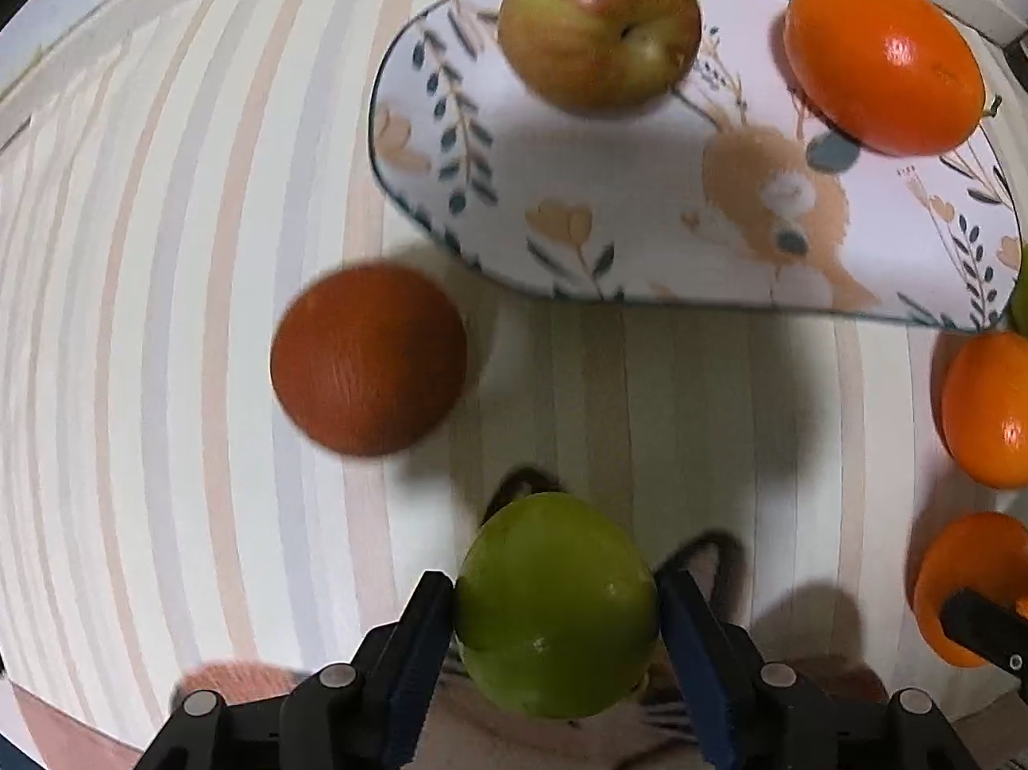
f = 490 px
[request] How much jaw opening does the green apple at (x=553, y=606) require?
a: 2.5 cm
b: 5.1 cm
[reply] b
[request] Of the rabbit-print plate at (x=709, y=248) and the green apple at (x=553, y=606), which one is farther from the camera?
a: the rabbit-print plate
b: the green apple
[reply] a
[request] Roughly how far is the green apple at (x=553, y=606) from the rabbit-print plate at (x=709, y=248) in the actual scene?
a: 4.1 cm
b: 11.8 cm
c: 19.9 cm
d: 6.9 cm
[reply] b
